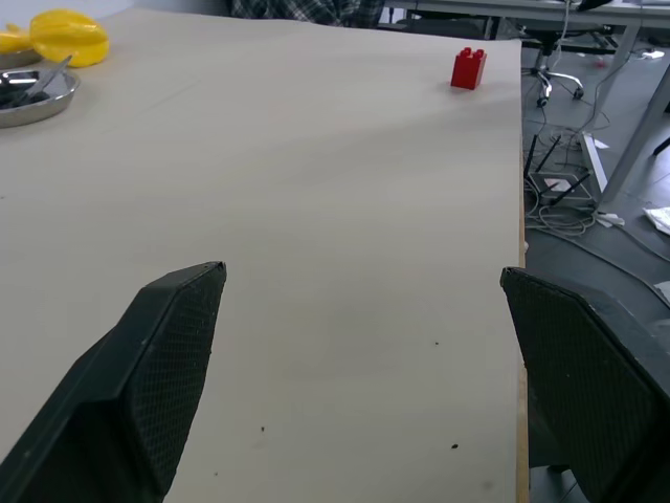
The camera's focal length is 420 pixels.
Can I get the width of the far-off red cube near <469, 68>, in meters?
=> Looks like 0.038 meters.
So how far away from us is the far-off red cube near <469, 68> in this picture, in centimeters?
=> Roughly 51.1 centimeters from the viewpoint.
